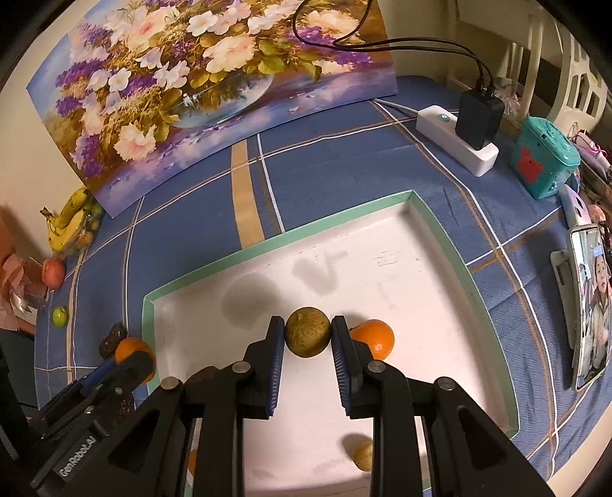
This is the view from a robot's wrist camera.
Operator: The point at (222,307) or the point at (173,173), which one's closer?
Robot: the point at (222,307)
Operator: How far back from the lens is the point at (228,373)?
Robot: around 7.2 centimetres
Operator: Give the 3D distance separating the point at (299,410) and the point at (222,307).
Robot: around 11.8 centimetres
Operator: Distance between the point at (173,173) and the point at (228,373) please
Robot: around 37.7 centimetres
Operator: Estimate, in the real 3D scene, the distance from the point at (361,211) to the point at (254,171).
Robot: around 15.4 centimetres
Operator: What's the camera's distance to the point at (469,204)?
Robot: around 19.2 centimetres
